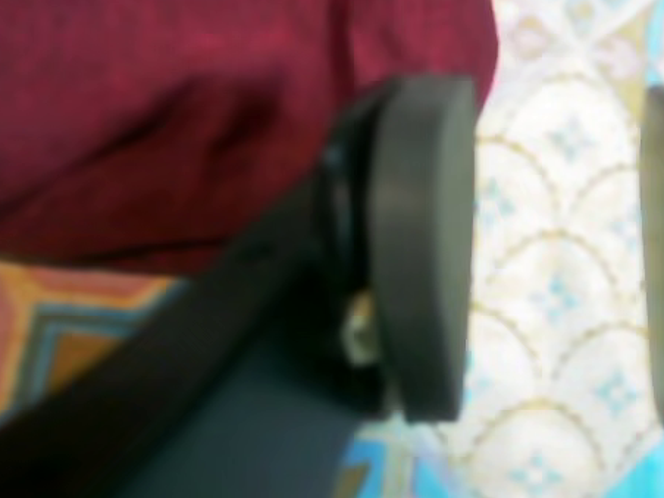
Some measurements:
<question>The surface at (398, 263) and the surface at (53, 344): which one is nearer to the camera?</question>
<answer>surface at (398, 263)</answer>
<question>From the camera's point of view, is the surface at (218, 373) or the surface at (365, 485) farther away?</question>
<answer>surface at (365, 485)</answer>
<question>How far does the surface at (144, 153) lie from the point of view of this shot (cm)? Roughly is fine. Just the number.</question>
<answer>18</answer>
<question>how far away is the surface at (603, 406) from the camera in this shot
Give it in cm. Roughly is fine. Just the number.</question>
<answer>19</answer>
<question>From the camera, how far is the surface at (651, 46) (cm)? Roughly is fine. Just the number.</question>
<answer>20</answer>
